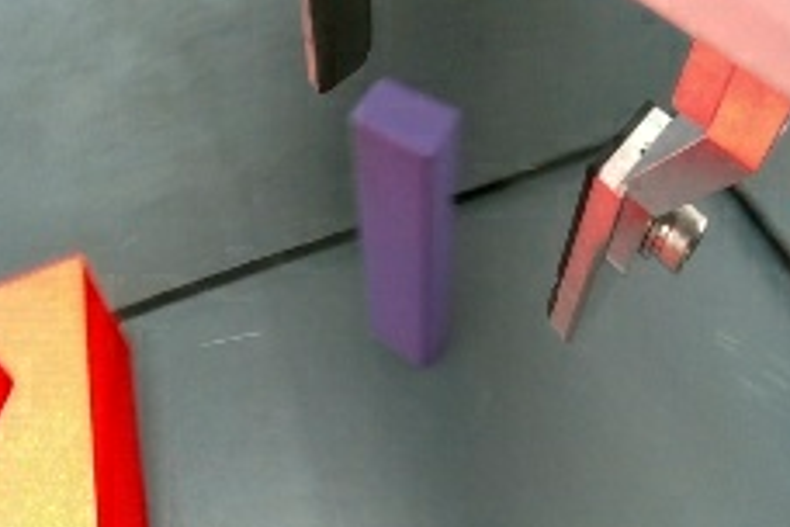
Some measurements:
Measure the width of the block at (407, 140) from the image. Answer in centimeters. No need to be exact. Return JSON.

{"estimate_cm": 4}

What's the range from the camera to the block at (407, 140)? Answer in centimeters. No need to be exact. Return JSON.

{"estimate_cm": 18}

